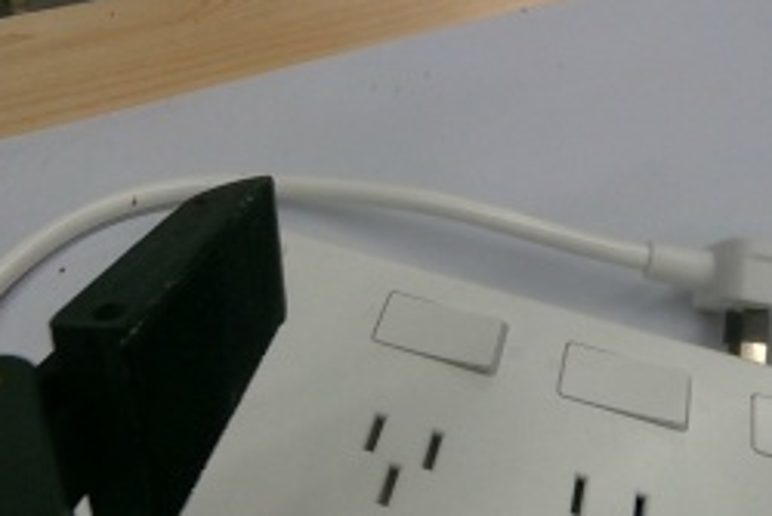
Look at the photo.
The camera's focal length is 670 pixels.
In a NumPy image array indexed as img[row, col] with row 0 at the top, is the row index of the white plastic power strip larger than that of the square white push button at (427, 329)?
Options: yes | no
yes
If the robot must leave behind whichever item appears nearer the top of the photo, which of the square white push button at (427, 329) or the white plastic power strip does it take?
Options: the square white push button | the white plastic power strip
the white plastic power strip
